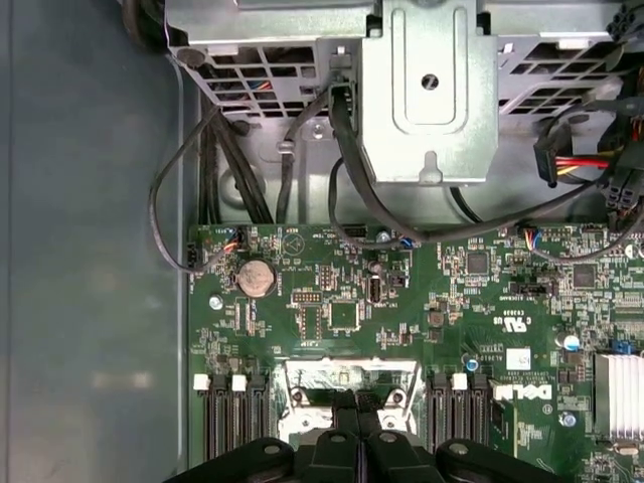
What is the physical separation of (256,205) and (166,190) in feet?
0.172

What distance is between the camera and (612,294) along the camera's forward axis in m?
0.216

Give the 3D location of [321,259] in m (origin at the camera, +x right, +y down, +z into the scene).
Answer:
(0.000, 0.007, 0.223)

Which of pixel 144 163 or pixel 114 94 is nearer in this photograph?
pixel 114 94

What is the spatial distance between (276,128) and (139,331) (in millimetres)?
138

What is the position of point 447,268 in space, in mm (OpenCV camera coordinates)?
(69, 12, 220)

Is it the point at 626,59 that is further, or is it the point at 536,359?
the point at 536,359

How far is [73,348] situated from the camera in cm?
13.3

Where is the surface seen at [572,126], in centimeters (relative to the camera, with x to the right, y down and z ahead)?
(14.8, -7.2, 23.3)

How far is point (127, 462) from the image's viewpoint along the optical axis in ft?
0.543

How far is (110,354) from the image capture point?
154mm

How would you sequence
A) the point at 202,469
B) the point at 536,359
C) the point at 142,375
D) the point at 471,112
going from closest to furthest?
the point at 202,469
the point at 471,112
the point at 142,375
the point at 536,359

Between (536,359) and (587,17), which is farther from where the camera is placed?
(536,359)

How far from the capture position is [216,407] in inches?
8.73

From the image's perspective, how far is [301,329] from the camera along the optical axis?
22.3 cm

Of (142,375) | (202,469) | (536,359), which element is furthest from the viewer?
(536,359)

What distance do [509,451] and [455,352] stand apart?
0.053 metres

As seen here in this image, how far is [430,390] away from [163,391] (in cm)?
14.1

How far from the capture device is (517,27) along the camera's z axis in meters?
0.142

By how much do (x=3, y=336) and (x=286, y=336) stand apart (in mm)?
138

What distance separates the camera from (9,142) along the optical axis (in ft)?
0.345

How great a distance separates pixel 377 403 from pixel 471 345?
0.061 meters

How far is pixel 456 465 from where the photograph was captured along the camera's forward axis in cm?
9.9
